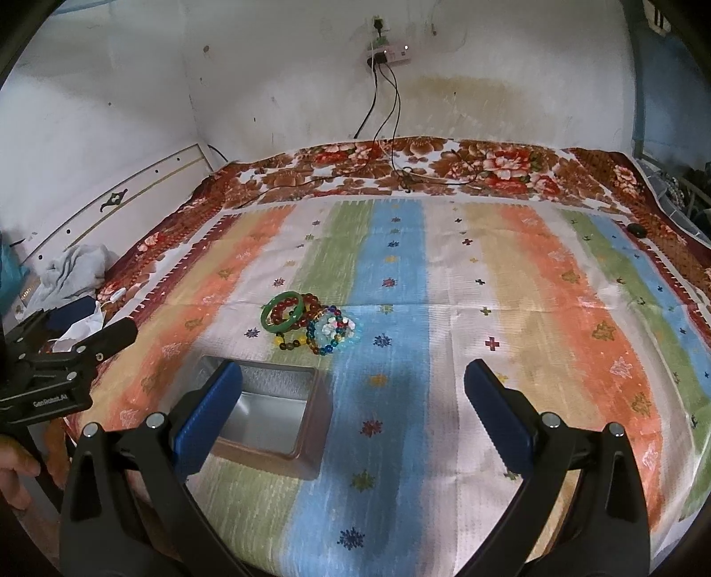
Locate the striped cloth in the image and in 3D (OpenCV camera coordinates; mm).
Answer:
(510, 310), at (222, 34, 345)

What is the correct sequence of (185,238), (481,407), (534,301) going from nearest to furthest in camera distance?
(481,407) < (534,301) < (185,238)

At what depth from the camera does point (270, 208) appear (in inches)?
29.70

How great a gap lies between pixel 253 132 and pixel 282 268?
3.173 ft

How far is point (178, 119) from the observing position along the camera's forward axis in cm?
93.4

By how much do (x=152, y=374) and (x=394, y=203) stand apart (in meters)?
0.64

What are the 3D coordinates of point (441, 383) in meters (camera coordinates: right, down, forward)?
(0.094, 0.106, 0.278)

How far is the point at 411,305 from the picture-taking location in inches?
15.13

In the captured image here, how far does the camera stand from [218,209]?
843 millimetres

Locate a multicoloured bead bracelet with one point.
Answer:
[331, 333]

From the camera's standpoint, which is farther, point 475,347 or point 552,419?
point 475,347

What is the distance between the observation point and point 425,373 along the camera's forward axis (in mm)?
292

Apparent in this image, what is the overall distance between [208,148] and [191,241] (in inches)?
31.08

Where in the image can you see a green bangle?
(283, 311)

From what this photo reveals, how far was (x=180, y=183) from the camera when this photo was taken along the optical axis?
38.96 inches

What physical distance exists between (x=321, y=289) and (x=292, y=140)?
0.95 metres

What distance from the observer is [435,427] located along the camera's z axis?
0.776 ft

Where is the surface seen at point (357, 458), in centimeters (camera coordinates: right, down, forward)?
(0.2, 16.4, 22.4)

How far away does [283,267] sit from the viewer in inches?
19.89

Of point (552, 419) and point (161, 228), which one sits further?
point (161, 228)
